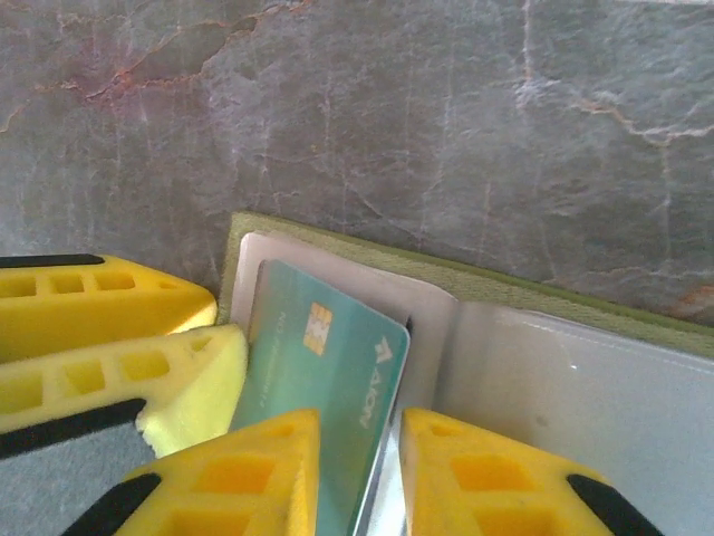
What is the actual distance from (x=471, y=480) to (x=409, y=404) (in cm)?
2.5

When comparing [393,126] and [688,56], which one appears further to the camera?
[393,126]

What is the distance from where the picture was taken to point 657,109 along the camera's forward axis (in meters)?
0.077

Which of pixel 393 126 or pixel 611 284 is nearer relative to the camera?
pixel 611 284

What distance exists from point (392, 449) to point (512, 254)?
0.163 ft

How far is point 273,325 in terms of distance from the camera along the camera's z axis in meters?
0.117

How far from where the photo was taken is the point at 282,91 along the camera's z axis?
0.123 m

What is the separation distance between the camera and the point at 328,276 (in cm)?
10.9

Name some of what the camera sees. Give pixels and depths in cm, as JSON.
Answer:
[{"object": "teal credit card", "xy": [322, 346], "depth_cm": 10.3}]

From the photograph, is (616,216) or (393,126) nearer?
(616,216)

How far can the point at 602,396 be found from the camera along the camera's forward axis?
0.077 metres

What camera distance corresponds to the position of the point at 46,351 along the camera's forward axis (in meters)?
0.115

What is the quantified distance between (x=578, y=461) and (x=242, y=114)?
12.3cm

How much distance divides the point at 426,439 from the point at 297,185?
7.5 cm

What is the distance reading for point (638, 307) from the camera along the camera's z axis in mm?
79

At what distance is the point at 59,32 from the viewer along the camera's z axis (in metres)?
0.190

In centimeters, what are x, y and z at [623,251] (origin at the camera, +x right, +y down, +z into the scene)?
(4.9, -0.2, 8.0)

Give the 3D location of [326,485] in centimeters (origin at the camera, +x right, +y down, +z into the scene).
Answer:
(-0.8, 5.0, 9.9)
